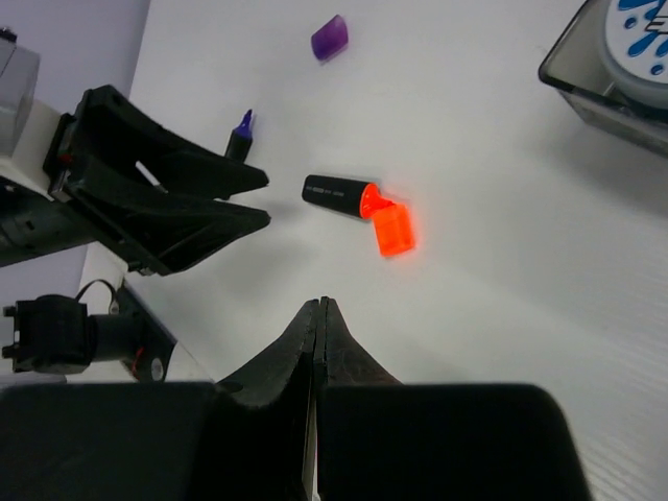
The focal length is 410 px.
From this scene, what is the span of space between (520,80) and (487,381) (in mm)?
181

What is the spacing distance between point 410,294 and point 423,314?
0.054 feet

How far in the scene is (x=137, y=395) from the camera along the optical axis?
3.3 centimetres

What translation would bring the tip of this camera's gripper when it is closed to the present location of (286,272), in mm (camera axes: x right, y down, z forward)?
(-39, -2, 225)

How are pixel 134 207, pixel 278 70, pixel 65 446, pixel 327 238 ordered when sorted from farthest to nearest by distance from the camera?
pixel 278 70
pixel 327 238
pixel 134 207
pixel 65 446

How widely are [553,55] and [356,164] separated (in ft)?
0.578

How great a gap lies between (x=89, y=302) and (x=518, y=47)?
76.1cm

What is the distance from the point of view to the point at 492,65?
25.9 centimetres

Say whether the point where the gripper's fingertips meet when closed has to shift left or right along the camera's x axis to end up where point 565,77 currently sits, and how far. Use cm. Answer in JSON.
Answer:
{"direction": "right", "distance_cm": 9.9}

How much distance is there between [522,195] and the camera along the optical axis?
239 millimetres

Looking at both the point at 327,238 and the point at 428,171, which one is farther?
the point at 327,238

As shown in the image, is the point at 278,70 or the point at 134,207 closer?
the point at 134,207

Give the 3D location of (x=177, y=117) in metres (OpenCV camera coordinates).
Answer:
(-0.212, -0.183, 0.551)

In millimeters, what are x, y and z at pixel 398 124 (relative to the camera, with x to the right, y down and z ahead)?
(46, -95, 304)

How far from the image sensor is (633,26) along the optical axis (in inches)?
5.77

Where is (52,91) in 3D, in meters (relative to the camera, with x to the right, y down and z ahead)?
(-0.444, -0.255, 0.639)

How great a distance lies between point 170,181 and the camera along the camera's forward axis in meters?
0.302

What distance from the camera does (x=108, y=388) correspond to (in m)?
0.034

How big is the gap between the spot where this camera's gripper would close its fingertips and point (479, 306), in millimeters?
138

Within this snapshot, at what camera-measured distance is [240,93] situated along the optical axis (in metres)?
0.451

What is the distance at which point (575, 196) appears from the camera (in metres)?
0.220

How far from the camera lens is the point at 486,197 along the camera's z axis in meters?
0.254

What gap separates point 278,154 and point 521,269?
0.251 meters

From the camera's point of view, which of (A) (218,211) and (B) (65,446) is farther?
(A) (218,211)

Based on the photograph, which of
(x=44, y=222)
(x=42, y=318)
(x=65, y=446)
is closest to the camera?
(x=65, y=446)

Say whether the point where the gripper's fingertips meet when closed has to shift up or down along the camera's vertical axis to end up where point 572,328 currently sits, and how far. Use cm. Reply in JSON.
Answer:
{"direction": "down", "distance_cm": 2.0}

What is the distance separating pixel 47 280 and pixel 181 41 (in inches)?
19.19
